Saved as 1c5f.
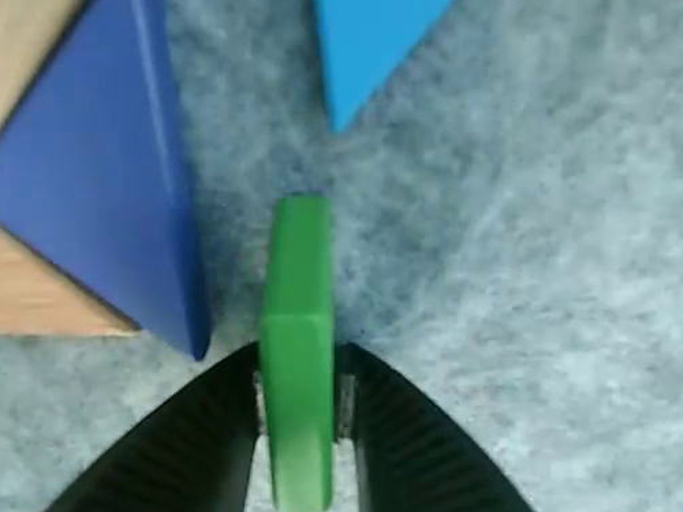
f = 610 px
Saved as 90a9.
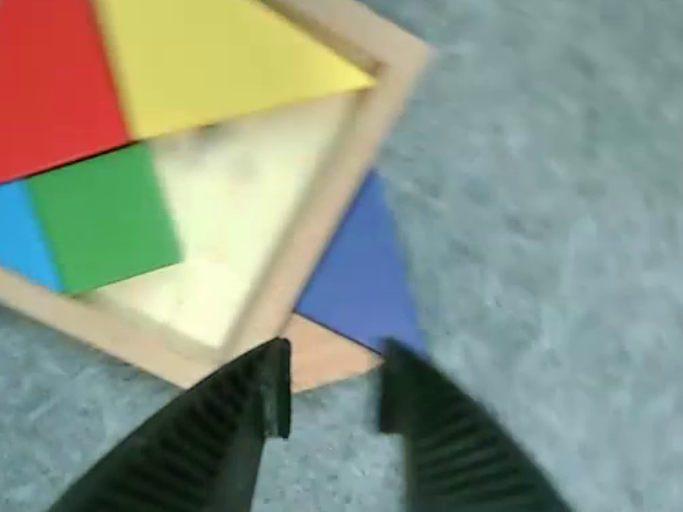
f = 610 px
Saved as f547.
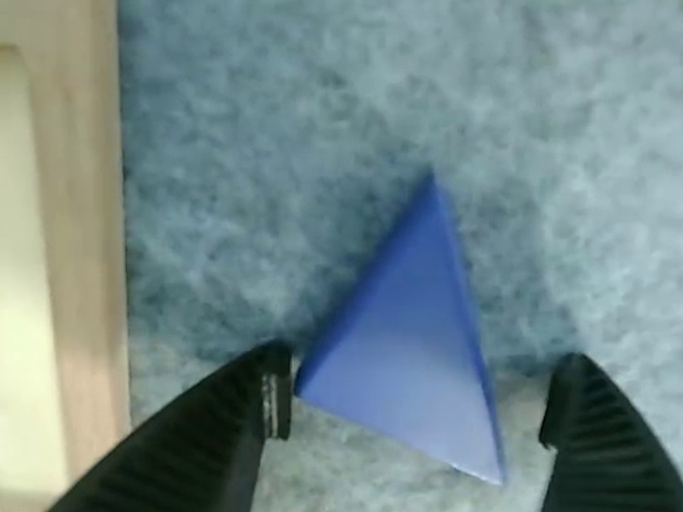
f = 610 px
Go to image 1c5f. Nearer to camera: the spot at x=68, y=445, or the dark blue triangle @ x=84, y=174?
It's the dark blue triangle @ x=84, y=174.
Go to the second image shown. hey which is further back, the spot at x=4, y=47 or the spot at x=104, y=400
The spot at x=104, y=400 is further away.
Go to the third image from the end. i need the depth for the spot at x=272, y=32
About 90 mm from the camera.
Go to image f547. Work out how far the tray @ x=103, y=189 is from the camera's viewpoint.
Estimated at 91 mm.
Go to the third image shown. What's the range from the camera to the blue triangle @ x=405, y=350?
Roughly 104 mm.
